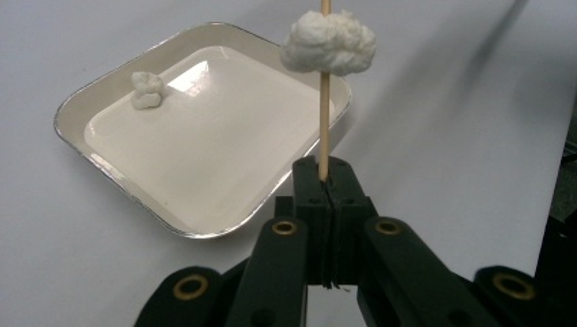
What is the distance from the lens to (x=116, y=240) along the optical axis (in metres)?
0.156

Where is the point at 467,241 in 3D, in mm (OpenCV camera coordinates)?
(97, 43, 160)

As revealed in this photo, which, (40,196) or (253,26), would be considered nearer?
(40,196)

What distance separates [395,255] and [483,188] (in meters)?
0.154

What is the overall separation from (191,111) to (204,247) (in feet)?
0.330

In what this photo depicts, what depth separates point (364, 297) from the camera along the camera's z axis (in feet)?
0.241

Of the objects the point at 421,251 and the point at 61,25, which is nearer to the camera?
the point at 421,251

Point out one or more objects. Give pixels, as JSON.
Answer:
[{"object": "thin wooden skewer", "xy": [324, 102]}, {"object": "white marshmallow", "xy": [330, 42]}]

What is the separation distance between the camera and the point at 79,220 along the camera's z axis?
16.2 cm

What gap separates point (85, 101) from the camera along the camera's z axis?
0.643 feet

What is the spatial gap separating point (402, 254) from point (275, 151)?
5.34 inches

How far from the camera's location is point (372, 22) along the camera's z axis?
0.290 metres

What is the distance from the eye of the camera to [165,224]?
142mm

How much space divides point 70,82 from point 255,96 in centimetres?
14.5

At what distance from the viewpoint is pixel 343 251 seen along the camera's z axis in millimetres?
76

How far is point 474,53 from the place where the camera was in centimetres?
26.3

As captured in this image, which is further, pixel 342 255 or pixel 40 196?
pixel 40 196

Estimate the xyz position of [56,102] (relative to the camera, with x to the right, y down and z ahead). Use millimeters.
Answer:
(-170, -44, 214)
